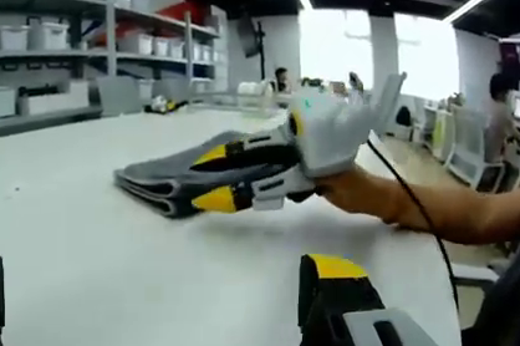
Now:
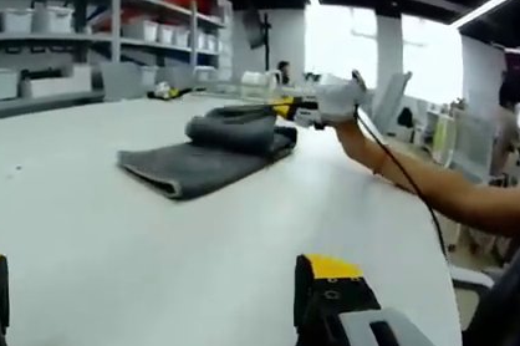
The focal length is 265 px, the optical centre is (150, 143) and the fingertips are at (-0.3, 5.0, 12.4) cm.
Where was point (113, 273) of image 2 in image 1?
[113, 292]
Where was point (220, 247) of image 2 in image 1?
[219, 263]
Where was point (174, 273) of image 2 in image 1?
[173, 290]
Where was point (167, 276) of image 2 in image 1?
[166, 294]
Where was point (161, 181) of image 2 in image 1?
[156, 200]
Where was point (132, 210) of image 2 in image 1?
[130, 230]
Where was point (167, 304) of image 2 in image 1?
[167, 320]
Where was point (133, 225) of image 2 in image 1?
[131, 245]
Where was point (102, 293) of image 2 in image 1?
[103, 311]
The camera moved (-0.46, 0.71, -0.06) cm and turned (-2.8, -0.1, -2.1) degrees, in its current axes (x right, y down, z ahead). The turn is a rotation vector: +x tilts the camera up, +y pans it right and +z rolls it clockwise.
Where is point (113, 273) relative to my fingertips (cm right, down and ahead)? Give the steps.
In image 1: (113, 292)
Lens distortion: too large to triangulate
Depth by eye ≈ 18.8 cm
Right of the camera ≈ -2.8 cm
Down from the camera ≈ 10.1 cm
From the fingertips = (right, down, depth) - fingertips = (-2.8, 10.1, 18.8) - (-0.3, 5.0, 12.4) = (-2.5, 5.1, 6.4) cm
Would closing now pinch that exact spot? no
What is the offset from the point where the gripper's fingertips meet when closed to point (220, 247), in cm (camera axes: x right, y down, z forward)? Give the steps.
In image 1: (219, 263)
Lens distortion: too large to triangulate
Depth by eye ≈ 22.0 cm
Right of the camera ≈ 6.4 cm
Down from the camera ≈ 9.4 cm
From the fingertips = (right, down, depth) - fingertips = (6.4, 9.4, 22.0) - (-0.3, 5.0, 12.4) = (6.7, 4.4, 9.6) cm
Would closing now pinch that exact spot? no
